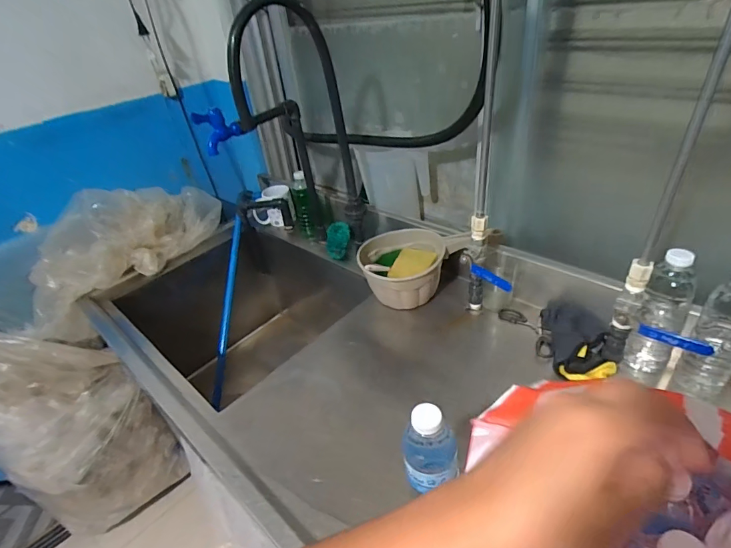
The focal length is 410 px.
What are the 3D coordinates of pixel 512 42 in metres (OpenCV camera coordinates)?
(0.241, -0.380, 0.673)

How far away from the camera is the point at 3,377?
95.3 cm

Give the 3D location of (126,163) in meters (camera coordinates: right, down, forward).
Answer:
(-0.614, -0.284, 1.057)

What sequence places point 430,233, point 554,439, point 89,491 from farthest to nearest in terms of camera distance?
point 89,491
point 430,233
point 554,439

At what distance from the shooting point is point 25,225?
3.245ft

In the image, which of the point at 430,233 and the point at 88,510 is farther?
the point at 88,510

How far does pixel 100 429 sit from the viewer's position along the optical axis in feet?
3.626

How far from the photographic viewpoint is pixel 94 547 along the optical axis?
131.0 cm

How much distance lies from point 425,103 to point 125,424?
1164mm

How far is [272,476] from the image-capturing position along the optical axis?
58.2 centimetres

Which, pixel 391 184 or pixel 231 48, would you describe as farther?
pixel 391 184

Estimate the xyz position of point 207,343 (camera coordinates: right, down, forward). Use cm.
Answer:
(-52.0, 22.7, 135.0)

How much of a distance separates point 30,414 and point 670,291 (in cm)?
131.2

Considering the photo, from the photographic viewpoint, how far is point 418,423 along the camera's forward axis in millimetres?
416

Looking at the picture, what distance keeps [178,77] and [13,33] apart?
1.377 ft

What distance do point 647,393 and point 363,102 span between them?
3.136ft

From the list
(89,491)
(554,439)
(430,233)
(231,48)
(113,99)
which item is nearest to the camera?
(554,439)

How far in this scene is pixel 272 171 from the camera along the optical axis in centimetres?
129.7

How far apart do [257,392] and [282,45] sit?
92.5cm

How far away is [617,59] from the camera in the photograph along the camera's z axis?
79.0 cm

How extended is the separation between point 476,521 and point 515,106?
72.1 cm

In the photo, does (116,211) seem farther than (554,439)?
Yes

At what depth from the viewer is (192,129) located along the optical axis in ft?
3.747
